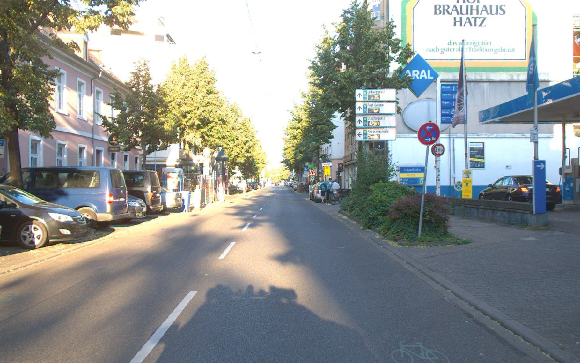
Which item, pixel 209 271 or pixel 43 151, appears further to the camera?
pixel 43 151

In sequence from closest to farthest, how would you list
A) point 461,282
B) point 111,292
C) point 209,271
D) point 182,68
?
point 111,292 → point 461,282 → point 209,271 → point 182,68

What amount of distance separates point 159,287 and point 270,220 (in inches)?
513

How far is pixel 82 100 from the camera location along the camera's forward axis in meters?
32.5

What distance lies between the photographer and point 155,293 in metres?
7.12

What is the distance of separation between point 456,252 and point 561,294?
4.10 meters

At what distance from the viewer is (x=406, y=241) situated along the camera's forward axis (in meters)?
12.5

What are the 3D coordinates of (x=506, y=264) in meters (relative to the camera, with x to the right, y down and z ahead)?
(3.86, 1.40, 9.13)

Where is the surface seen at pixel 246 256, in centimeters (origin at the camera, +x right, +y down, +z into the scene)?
(-88, 145, 1043)

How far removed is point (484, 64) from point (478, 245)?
1071 inches

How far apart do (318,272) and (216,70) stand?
35081mm

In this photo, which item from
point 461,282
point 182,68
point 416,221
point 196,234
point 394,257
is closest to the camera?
point 461,282

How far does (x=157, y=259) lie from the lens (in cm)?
1036

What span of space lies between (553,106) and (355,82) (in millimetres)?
8519

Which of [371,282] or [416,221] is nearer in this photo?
[371,282]

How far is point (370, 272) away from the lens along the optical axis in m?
8.86

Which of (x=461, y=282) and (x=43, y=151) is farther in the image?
(x=43, y=151)

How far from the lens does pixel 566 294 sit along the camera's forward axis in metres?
6.74

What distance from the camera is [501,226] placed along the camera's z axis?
15672 mm

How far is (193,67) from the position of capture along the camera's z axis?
4194cm

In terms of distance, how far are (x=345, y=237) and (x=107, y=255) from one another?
6443 mm

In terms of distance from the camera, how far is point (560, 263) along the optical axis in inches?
357

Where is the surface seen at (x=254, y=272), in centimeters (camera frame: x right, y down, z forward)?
(-59, 145, 866)
